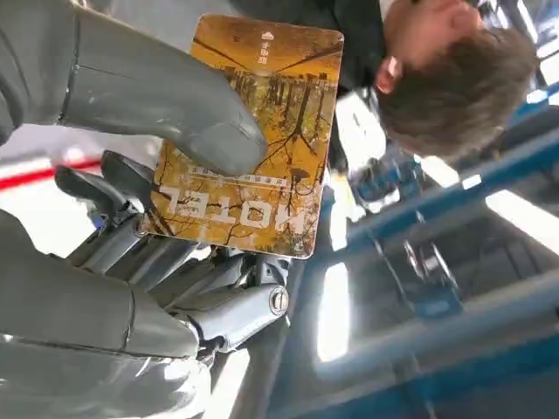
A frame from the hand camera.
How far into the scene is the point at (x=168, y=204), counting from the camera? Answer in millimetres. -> 120 millimetres
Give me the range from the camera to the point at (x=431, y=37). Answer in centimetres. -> 58.8 centimetres
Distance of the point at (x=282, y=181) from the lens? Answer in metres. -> 0.120 metres
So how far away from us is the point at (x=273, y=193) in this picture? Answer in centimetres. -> 12.0 centimetres
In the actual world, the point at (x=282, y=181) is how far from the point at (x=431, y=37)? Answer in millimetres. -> 579 millimetres
